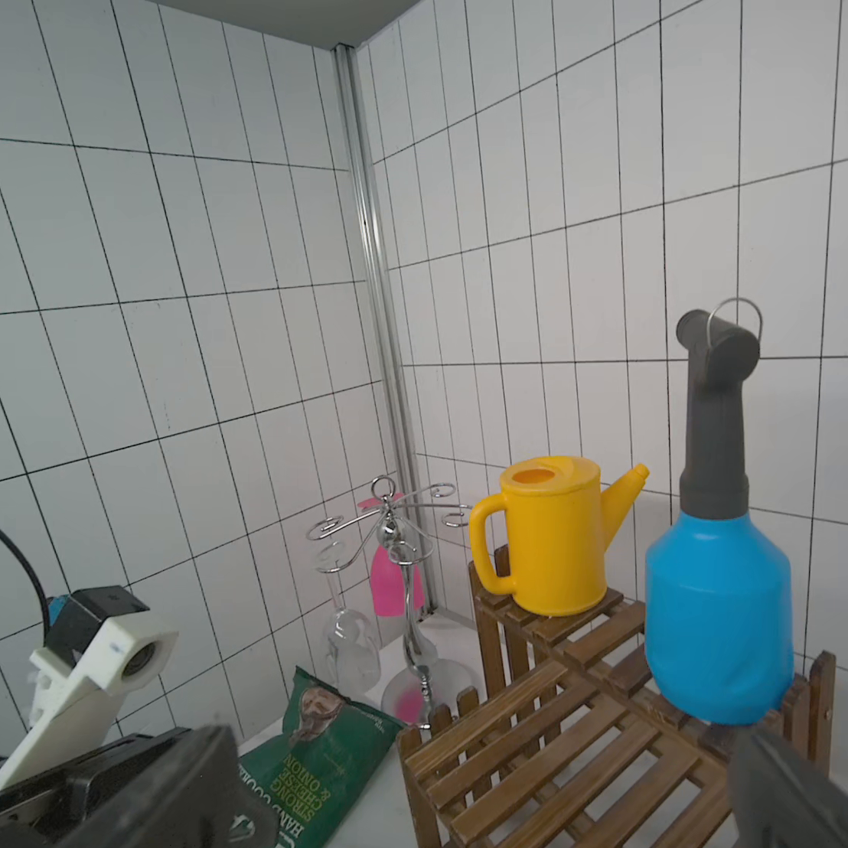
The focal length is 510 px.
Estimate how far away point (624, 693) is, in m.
0.385
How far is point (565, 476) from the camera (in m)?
0.470
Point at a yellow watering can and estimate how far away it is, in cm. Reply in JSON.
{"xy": [564, 518], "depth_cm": 45.7}
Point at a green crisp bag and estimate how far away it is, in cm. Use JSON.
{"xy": [309, 770], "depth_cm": 64.1}
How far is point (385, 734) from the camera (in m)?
0.701
